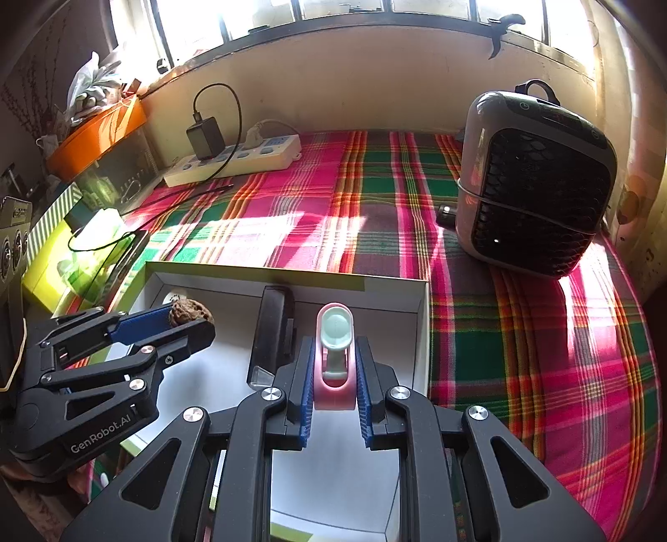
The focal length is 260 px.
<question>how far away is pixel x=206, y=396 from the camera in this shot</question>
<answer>14.9 cm</answer>
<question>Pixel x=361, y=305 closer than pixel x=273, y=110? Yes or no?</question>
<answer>yes</answer>
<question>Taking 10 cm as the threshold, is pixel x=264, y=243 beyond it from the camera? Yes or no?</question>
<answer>yes</answer>
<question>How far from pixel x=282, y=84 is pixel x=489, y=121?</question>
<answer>38.1 cm</answer>
